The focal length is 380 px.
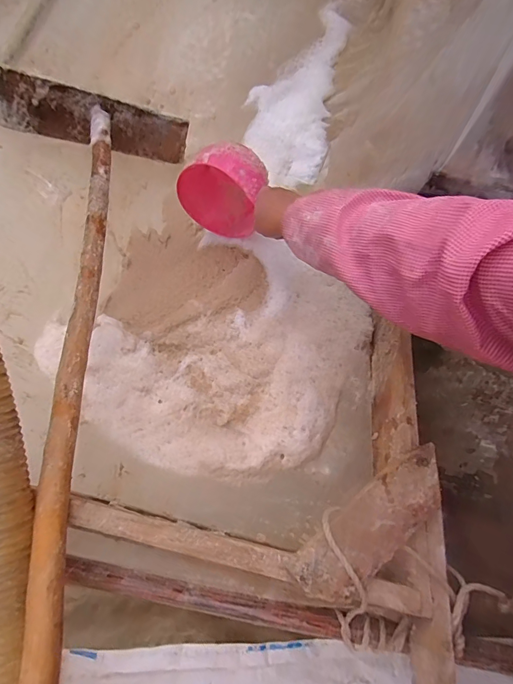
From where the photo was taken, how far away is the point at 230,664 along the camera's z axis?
0.420 metres

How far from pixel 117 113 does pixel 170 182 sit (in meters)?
0.152

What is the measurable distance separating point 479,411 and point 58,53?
104.7 cm

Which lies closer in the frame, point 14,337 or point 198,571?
point 198,571

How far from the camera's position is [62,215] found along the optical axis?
65.6 centimetres

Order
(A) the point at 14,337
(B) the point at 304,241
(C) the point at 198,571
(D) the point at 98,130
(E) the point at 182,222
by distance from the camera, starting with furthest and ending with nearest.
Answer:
(E) the point at 182,222 → (D) the point at 98,130 → (A) the point at 14,337 → (B) the point at 304,241 → (C) the point at 198,571

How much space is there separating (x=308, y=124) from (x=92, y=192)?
1.718 ft

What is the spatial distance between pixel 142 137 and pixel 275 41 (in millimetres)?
447

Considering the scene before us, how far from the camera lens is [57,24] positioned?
31.50 inches

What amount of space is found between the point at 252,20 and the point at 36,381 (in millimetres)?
990

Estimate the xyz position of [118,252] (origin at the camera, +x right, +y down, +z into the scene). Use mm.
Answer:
(-255, -163, 672)

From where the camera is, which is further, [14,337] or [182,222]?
[182,222]

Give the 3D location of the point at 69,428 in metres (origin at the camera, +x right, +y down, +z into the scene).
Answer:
(-0.188, 0.087, 0.357)

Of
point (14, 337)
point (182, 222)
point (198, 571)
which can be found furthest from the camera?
point (182, 222)

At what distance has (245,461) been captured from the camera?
19.18 inches

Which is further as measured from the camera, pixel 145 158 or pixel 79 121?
pixel 145 158

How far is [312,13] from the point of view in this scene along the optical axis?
95.1 cm

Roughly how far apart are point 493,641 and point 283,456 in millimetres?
297

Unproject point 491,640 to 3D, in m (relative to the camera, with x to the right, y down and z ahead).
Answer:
(0.257, 0.332, 0.433)

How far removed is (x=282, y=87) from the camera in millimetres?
888

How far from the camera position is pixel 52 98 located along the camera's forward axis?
0.660 m

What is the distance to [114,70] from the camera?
839mm

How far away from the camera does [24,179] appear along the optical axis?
2.144 feet
